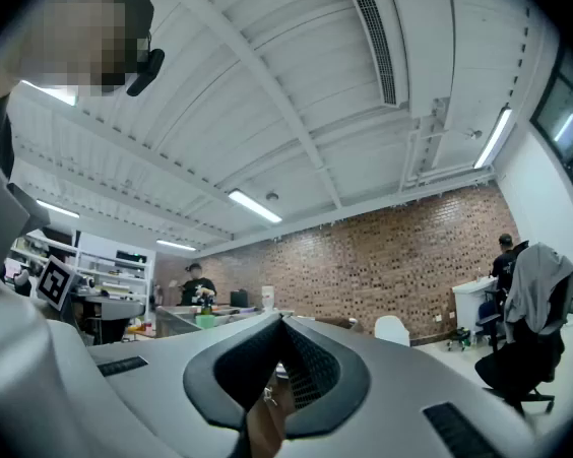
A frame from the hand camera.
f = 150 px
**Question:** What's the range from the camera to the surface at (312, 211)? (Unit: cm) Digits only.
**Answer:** 390.3

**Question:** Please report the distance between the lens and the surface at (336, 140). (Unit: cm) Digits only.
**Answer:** 204.4

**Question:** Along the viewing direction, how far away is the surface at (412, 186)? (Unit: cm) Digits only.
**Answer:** 261.9

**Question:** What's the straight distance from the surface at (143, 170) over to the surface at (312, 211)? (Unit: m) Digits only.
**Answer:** 3.914

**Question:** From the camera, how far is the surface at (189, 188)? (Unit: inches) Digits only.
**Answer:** 118.3

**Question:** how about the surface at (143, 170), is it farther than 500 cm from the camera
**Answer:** no

